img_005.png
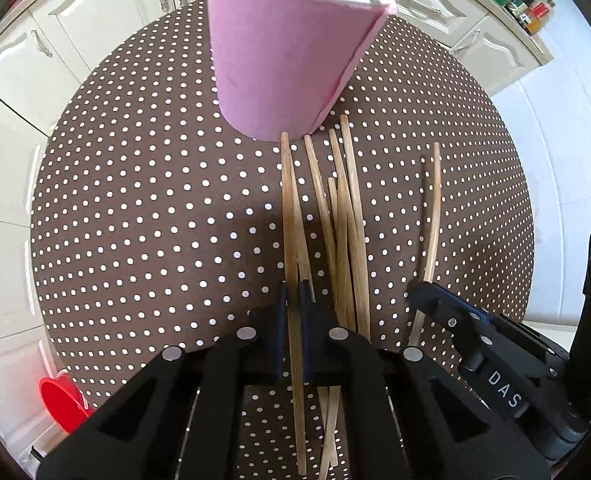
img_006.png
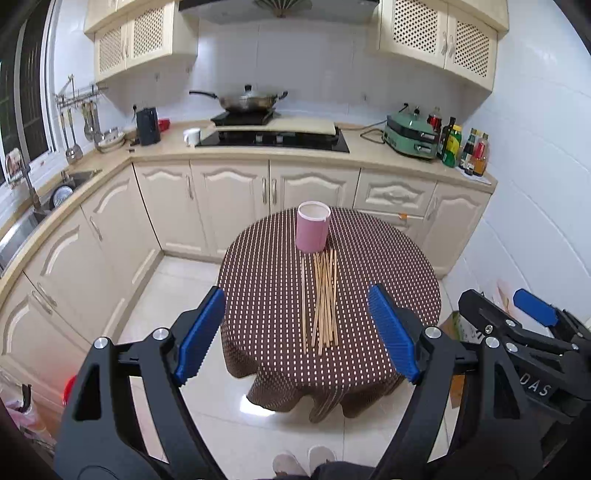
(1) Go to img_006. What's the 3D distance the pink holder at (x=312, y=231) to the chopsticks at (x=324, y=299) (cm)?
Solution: The distance is about 16.8 centimeters.
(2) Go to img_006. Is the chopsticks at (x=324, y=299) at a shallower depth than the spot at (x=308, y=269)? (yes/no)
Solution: yes
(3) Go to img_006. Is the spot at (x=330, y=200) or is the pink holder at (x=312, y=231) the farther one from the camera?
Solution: I'd go with the spot at (x=330, y=200).
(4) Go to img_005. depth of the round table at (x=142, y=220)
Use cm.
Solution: I'd estimate 10.7 centimeters.
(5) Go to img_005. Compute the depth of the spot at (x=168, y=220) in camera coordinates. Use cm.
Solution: Maybe 10.8 centimeters.
